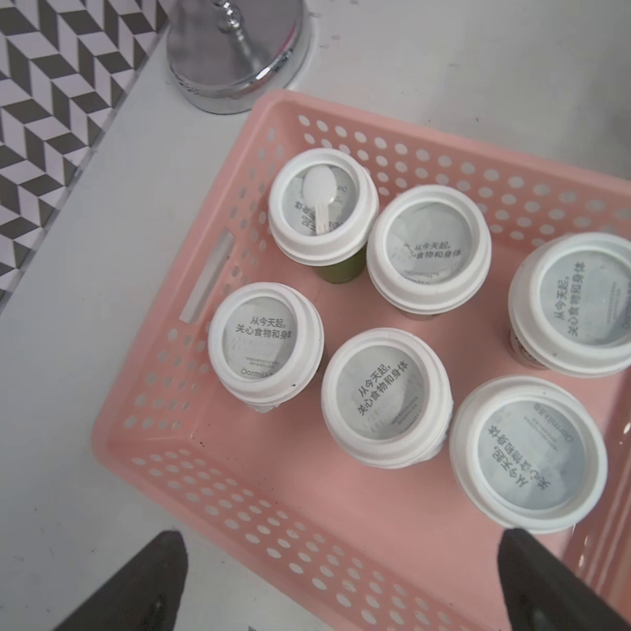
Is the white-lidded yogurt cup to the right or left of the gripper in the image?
Right
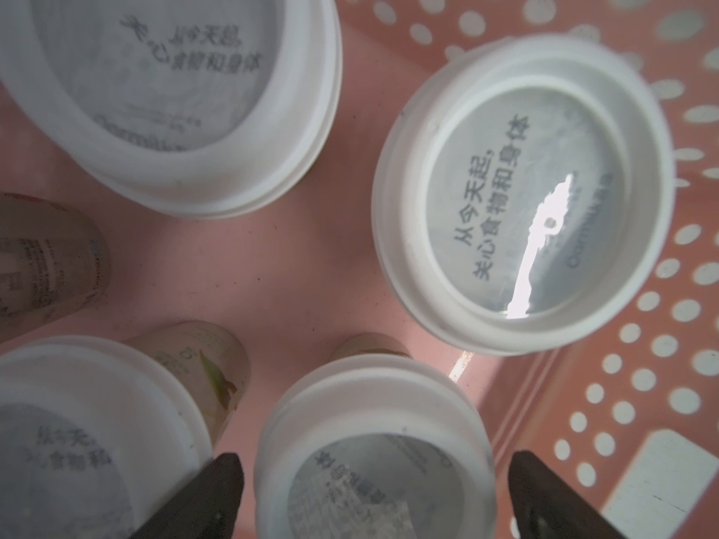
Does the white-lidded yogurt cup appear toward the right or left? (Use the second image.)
Left
